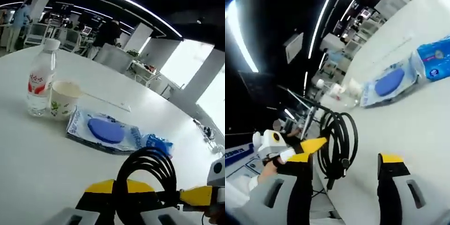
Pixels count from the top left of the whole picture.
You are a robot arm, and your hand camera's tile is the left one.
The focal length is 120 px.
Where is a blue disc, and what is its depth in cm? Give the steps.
Position in the image: (102, 130)
Opposite edges: (87, 125), (124, 135)
Size in the image = sqrt((124 - 87)^2 + (135 - 125)^2) = 38 px
Actual size ≈ 10.6 cm
Depth = focal length * actual size / size in the image = 120 * 10.6 / 38 = 33.5 cm
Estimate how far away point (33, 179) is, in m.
0.147
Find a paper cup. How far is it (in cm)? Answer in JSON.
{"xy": [64, 99], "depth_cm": 22.0}
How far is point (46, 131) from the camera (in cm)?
22.9
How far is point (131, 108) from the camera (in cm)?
53.4
